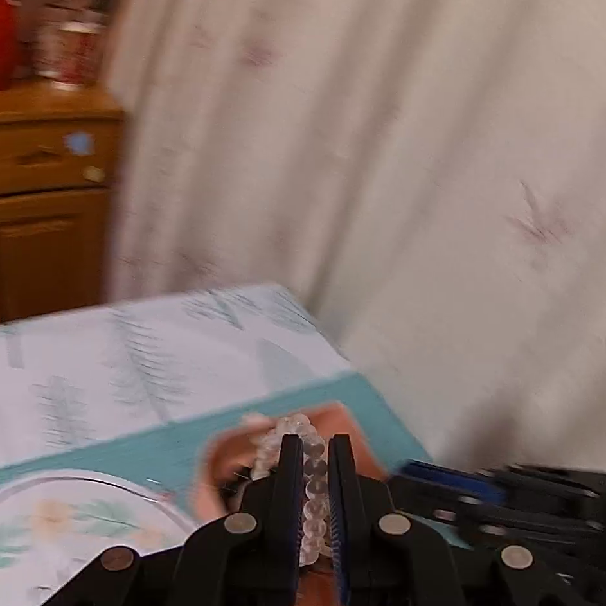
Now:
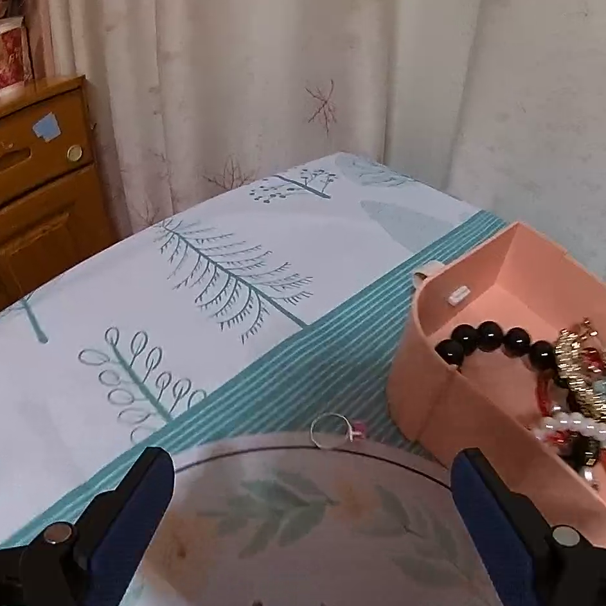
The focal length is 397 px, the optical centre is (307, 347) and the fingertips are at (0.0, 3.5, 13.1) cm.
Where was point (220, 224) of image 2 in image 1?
[154, 327]
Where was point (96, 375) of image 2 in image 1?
[37, 403]
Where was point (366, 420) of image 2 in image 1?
[175, 492]
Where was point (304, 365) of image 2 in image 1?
[156, 447]
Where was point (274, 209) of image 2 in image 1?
[196, 327]
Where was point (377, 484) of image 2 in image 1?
[162, 528]
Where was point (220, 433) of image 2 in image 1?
[94, 467]
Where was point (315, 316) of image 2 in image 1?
[177, 419]
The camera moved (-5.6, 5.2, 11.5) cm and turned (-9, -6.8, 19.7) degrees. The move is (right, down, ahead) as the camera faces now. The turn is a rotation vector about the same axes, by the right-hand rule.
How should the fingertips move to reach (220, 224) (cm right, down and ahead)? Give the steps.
Same point in image 1: (154, 327)
Lens distortion: too large to triangulate
Depth ≈ 26.5 cm
Right of the camera ≈ -6.1 cm
Down from the camera ≈ -8.6 cm
Offset = (right, down, depth) − fingertips = (-6.1, -8.6, 26.5) − (0.0, 3.5, 13.1) = (-6.1, -12.1, 13.4) cm
Between the fingers? no
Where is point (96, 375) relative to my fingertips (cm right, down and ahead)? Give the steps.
Same point in image 1: (37, 403)
Lens distortion: too large to triangulate
Depth ≈ 17.5 cm
Right of the camera ≈ -10.4 cm
Down from the camera ≈ 1.4 cm
Offset = (right, down, depth) − fingertips = (-10.4, 1.4, 17.5) − (0.0, 3.5, 13.1) = (-10.4, -2.1, 4.4) cm
Between the fingers? no
